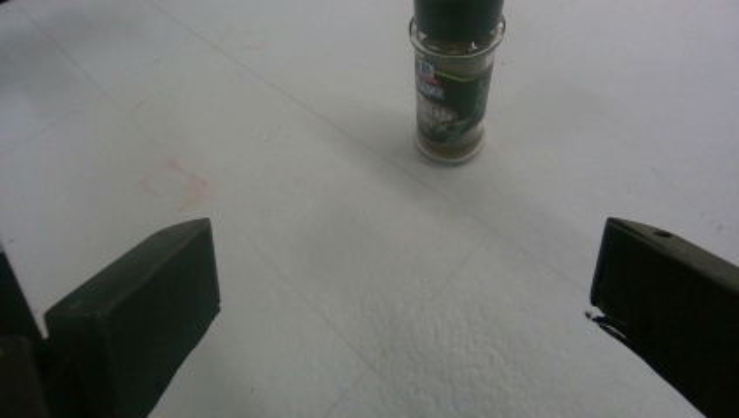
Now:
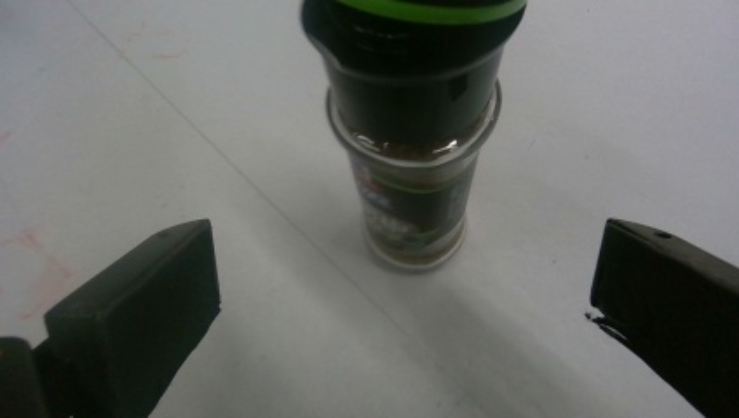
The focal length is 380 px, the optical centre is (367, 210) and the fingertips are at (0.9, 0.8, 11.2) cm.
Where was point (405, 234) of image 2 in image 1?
[449, 123]
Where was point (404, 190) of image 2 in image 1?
[453, 79]
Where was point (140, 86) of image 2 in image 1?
[235, 67]
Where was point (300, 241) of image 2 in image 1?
[370, 154]
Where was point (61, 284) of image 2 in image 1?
[201, 189]
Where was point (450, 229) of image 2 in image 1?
[477, 121]
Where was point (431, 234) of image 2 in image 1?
[465, 123]
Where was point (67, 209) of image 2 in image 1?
[196, 146]
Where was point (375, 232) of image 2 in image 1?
[427, 130]
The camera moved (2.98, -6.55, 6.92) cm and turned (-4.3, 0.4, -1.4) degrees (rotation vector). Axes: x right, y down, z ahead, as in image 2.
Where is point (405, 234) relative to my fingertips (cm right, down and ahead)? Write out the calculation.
Same point in image 1: (449, 123)
Lens distortion: small
Corrected for the turn = (449, 123) rotated by (4.3, -0.4, 1.4) degrees = (450, 95)
Disparity in y = 95 - 234 = -139 px
Pixels from centre = 95 - 210 = -115 px
Depth = (focal length * move down - pixels from centre * move ahead) / disparity = (380 * (-6.55) - (-115) * 6.92) / (-139) = (-2489 - (-795.8)) / (-139) = -1693.2 / (-139) = 12.2 cm
Right of the camera = (x - centre x) * depth / focal length = (405 - 367) * 12.2 / 380 = 1.2 cm
Down from the camera = (y - centre y) * depth / focal length = (234 - 210) * 12.2 / 380 = 0.8 cm
From the fingertips = (right, down, depth) - fingertips = (1.2, 0.8, 12.2) - (0.9, 0.8, 11.2) = (0.3, 0.0, 1.0) cm
Would closing now pinch that exact spot? maybe
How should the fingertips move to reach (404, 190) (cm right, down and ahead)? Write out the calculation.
Same point in image 1: (453, 79)
Lens distortion: small
Corrected for the turn = (453, 79) rotated by (4.3, -0.4, 1.4) degrees = (456, 49)
Disparity in y = 49 - 190 = -141 px
Pixels from centre = 49 - 210 = -161 px
Depth = (focal length * move down - pixels from centre * move ahead) / disparity = (380 * (-6.55) - (-161) * 6.92) / (-141) = (-2489 - (-1114.12)) / (-141) = -1374.88 / (-141) = 9.8 cm
Right of the camera = (x - centre x) * depth / focal length = (404 - 367) * 9.8 / 380 = 1.0 cm
Down from the camera = (y - centre y) * depth / focal length = (190 - 210) * 9.8 / 380 = -0.5 cm
From the fingertips = (right, down, depth) - fingertips = (1.0, -0.5, 9.8) - (0.9, 0.8, 11.2) = (0.1, -1.3, -1.4) cm
Would closing now pinch that exact spot? maybe
